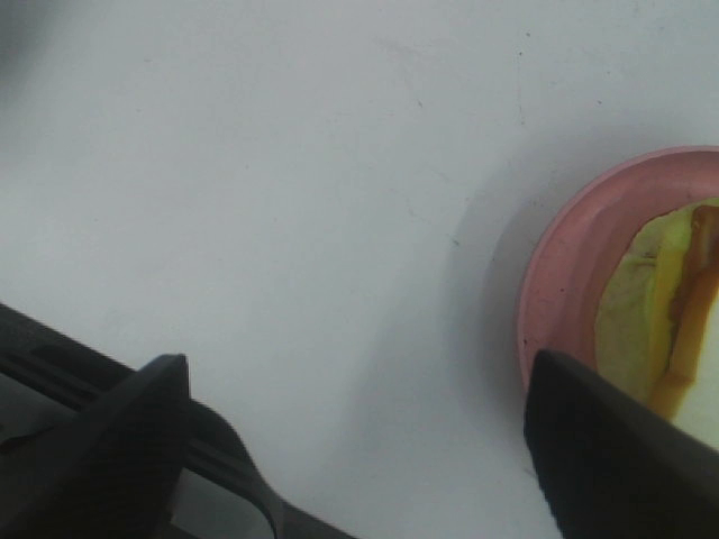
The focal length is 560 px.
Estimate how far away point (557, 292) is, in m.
0.308
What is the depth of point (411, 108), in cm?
32.3
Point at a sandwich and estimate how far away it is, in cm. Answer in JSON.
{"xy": [663, 320], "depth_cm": 28.5}
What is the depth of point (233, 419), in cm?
29.9
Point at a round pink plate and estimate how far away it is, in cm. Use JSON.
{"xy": [562, 282], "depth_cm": 30.9}
